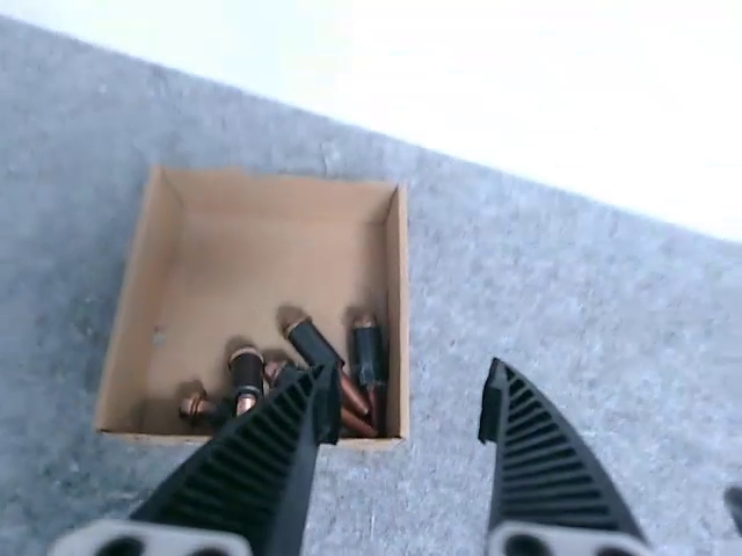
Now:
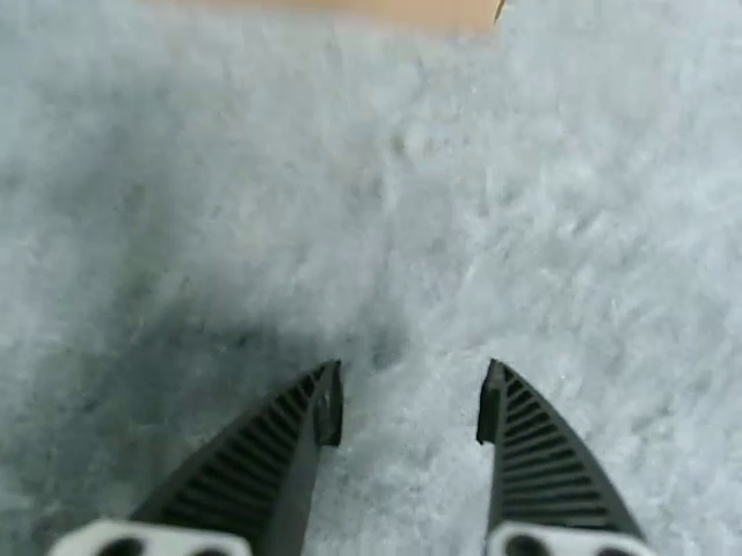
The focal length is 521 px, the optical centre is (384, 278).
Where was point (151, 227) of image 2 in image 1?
out of view
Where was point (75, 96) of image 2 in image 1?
hidden
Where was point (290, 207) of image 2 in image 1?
out of view
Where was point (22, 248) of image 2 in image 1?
out of view
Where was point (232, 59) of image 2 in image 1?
hidden
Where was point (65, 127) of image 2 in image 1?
out of view
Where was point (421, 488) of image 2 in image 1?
out of view
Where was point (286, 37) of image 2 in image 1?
hidden
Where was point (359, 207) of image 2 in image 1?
out of view
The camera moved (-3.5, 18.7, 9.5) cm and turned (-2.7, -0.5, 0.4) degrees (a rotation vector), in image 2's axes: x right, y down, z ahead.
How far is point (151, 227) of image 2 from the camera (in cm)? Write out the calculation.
Same point in image 1: out of view, so can't triangulate
Depth by eye ~ 17.1 cm
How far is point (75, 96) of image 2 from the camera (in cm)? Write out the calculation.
Same point in image 1: hidden, so can't triangulate
Depth by eye ~ 18.6 cm
